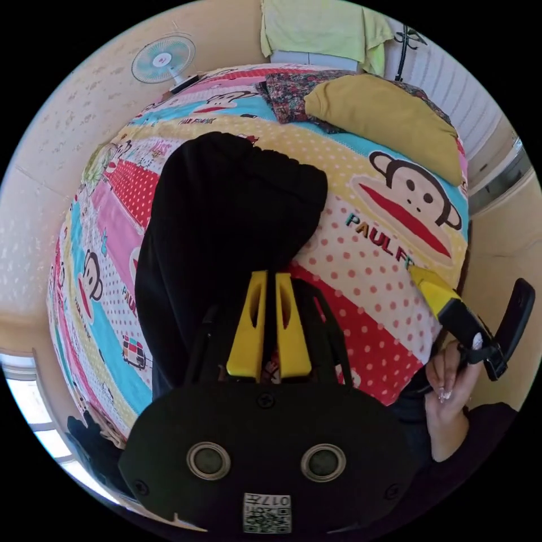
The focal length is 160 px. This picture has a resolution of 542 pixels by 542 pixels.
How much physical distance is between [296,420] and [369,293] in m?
0.153

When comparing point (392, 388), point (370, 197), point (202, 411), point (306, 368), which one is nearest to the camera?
point (202, 411)

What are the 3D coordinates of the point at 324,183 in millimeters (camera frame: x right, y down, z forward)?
(66, -121, 178)

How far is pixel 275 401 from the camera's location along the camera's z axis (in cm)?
4.5

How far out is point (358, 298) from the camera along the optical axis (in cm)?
15.2

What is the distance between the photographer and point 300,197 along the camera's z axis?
6.99 inches

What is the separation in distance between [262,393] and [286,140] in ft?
1.060

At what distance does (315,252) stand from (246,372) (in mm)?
139

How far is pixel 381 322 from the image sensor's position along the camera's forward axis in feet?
0.471

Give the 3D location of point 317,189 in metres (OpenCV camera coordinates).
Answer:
(0.054, -0.109, 0.177)

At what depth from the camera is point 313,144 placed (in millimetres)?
203

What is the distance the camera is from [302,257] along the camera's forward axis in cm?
16.9

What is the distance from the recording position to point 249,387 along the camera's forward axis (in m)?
0.050

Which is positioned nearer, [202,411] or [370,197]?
[202,411]

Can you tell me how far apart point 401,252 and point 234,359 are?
8.08 inches

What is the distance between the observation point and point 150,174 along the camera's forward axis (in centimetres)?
24.3

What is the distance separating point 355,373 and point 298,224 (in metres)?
0.176

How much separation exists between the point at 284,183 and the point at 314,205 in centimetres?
4.8

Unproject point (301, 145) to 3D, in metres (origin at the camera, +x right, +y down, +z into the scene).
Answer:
(0.046, -0.214, 0.205)

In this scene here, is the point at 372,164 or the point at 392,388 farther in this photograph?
the point at 372,164

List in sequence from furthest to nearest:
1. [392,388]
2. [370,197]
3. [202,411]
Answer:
[370,197]
[392,388]
[202,411]

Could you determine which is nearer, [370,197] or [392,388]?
[392,388]

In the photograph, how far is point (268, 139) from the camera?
0.724 feet
